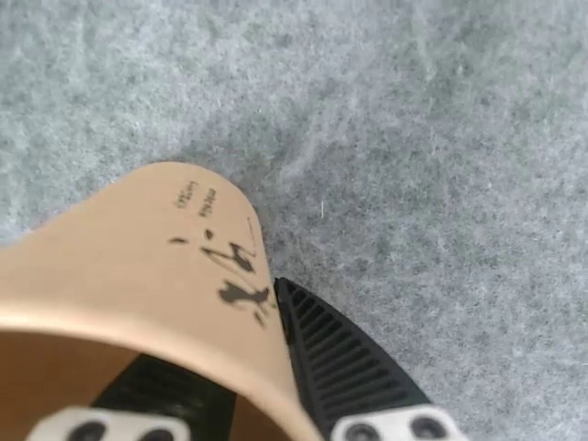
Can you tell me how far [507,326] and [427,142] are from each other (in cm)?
7.4

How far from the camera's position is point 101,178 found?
133 mm

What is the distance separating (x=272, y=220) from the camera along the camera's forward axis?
140 millimetres

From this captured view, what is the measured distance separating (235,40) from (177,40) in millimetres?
18

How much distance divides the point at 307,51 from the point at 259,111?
0.025 m

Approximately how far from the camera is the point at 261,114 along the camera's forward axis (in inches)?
5.36

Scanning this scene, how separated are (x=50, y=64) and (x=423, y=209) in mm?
129

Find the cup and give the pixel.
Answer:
(157, 266)

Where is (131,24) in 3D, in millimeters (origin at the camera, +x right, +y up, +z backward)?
(-53, 61, -130)

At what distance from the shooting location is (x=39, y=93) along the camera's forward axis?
0.129m

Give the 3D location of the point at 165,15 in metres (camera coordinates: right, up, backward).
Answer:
(-0.043, 0.065, -0.131)

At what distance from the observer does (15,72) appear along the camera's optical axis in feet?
0.418

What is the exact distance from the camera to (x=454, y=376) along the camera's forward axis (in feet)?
0.503

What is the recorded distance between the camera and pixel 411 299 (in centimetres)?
14.8

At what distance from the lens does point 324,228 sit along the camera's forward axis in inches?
5.58
